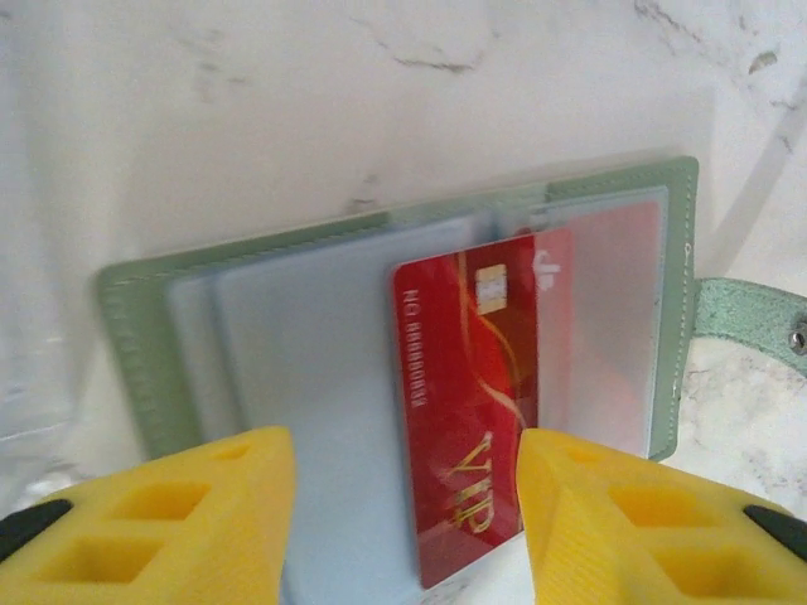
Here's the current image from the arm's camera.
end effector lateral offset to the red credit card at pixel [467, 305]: right by 1.3 cm
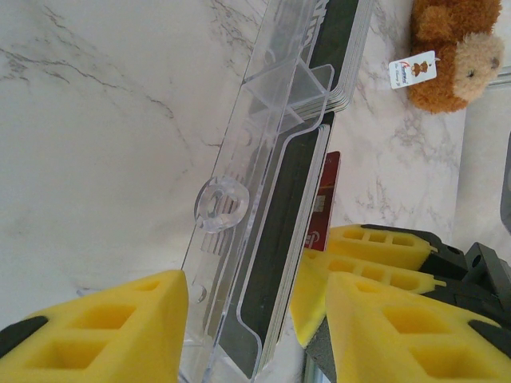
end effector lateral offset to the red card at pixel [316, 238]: right by 2.7 cm
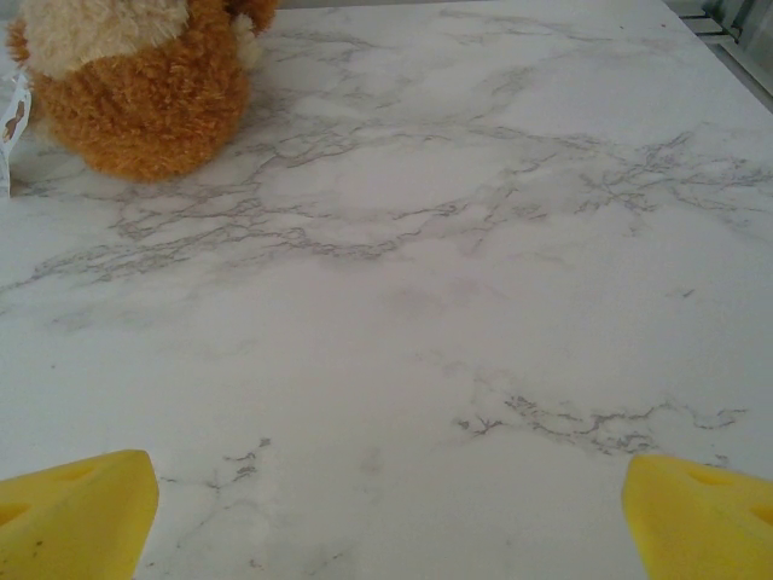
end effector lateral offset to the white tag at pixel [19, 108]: left by 17.7 cm
